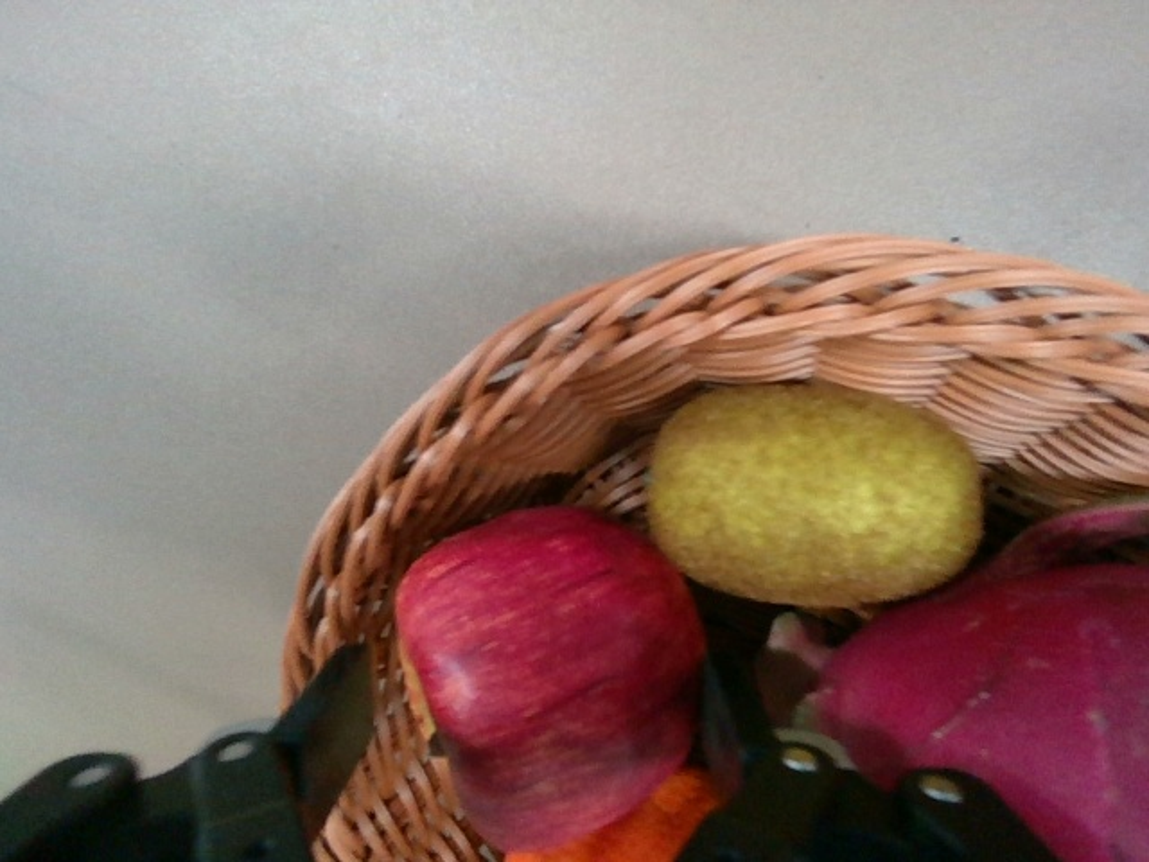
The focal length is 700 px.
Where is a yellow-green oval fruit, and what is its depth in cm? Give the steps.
Pixel: (815, 494)
Edge pixels: (647, 497), (982, 497)
Apparent size = 982 − 647 = 335 px
Physical size ≈ 6.4 cm
Depth = focal length × physical size ÷ apparent size = 700 × 6.4 ÷ 335 = 13.4 cm
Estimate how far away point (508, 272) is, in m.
0.199
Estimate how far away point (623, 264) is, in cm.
19.2
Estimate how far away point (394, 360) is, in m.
0.213
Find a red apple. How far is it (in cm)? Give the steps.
Pixel: (550, 663)
Edge pixels: (505, 516), (622, 818)
Apparent size = √((622 − 505)² + (818 − 516)²) = 324 px
Physical size ≈ 6.4 cm
Depth = focal length × physical size ÷ apparent size = 700 × 6.4 ÷ 324 = 13.8 cm
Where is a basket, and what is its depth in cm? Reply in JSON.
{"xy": [537, 379], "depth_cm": 13.3}
